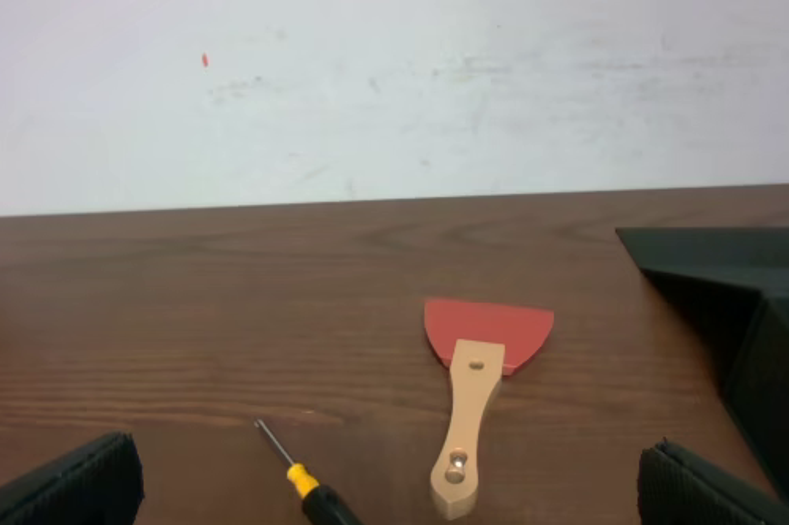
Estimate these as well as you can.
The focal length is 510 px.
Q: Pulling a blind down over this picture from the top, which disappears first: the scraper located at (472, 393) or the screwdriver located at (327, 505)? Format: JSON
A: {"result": "the scraper"}
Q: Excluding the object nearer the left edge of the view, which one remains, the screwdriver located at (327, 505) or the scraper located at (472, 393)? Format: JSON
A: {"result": "the scraper"}
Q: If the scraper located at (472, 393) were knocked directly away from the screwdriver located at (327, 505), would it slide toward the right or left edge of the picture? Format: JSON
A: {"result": "right"}
